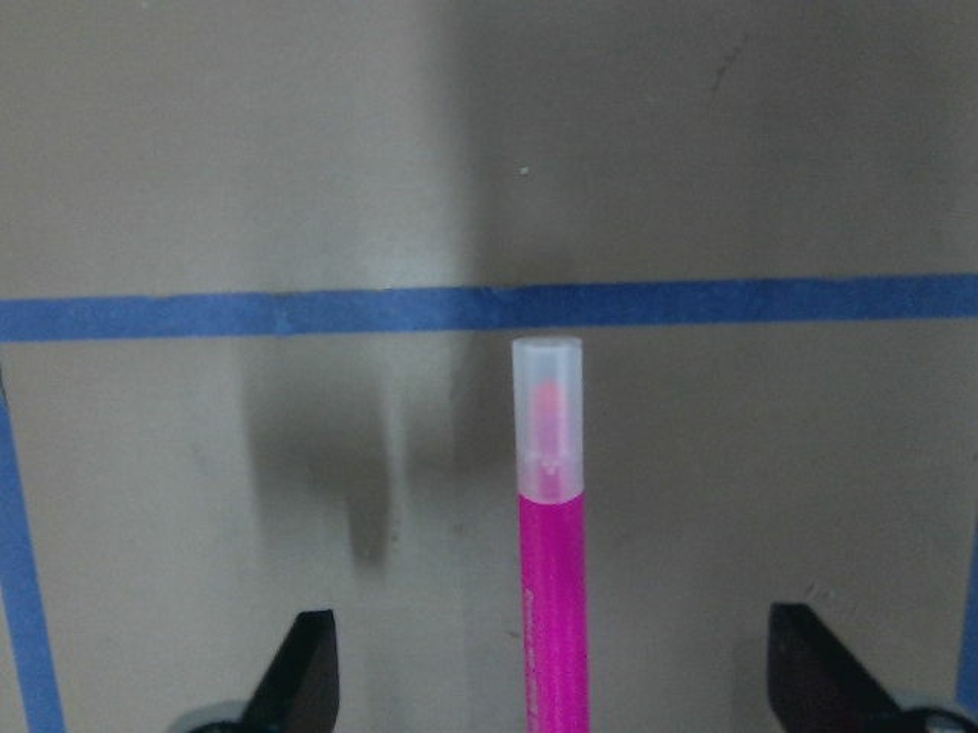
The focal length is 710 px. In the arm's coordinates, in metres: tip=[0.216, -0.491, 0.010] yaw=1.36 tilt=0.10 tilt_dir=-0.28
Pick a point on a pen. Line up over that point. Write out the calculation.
Pen: pixel (549, 579)
Where the gripper would land: (545, 604)
Offset right in the picture ≈ 0.001 m
Offset up in the picture ≈ 0.006 m
Picture right, in the arm's axes = (cos(yaw), sin(yaw)) = (cos(1.36), sin(1.36)) = (0.209, 0.978)
Picture up, in the arm's axes = (-sin(yaw), cos(yaw)) = (-0.978, 0.209)
Move = offset right * picture right + offset up * picture up = 0.001 * (0.209, 0.978) + 0.006 * (-0.978, 0.209) = (-0.006, 0.002) m
Goal = tip + move = (0.216, -0.491) + (-0.006, 0.002) = (0.210, -0.489) m
Length of the move = sqrt((-0.006)^2 + 0.002^2) = 0.006 m
Lined up already (within 0.02 m)? 0.006 < 0.02, so yes
